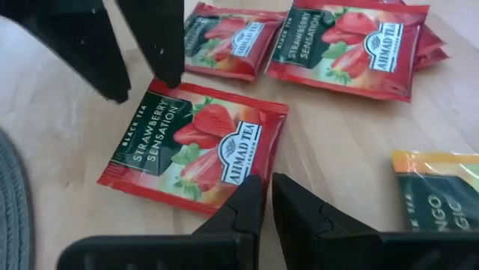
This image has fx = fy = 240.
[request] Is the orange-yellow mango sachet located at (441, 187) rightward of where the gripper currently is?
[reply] yes
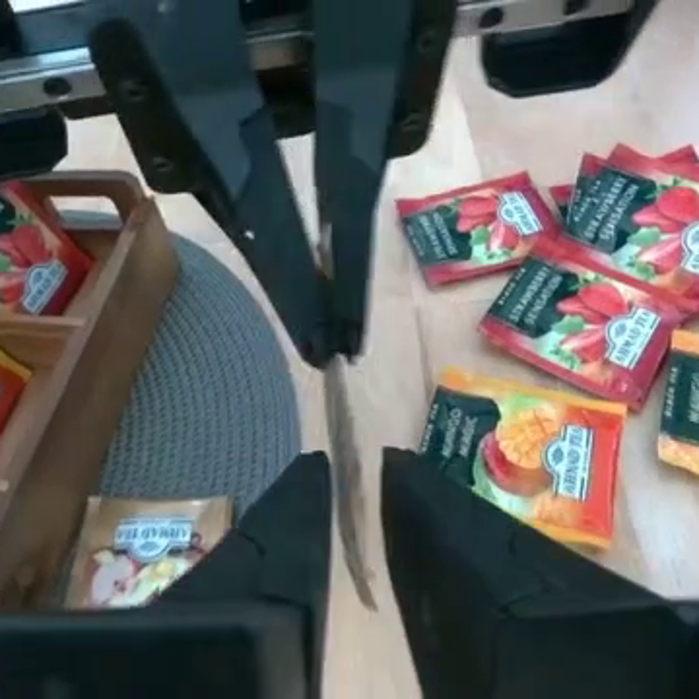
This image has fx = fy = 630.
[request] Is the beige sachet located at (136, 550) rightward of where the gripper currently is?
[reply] no
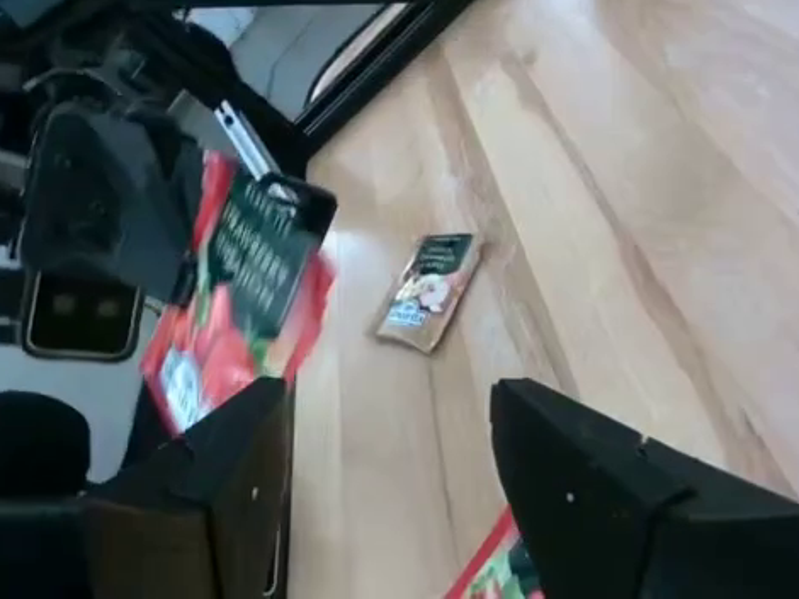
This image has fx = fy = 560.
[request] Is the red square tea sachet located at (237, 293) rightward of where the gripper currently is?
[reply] no
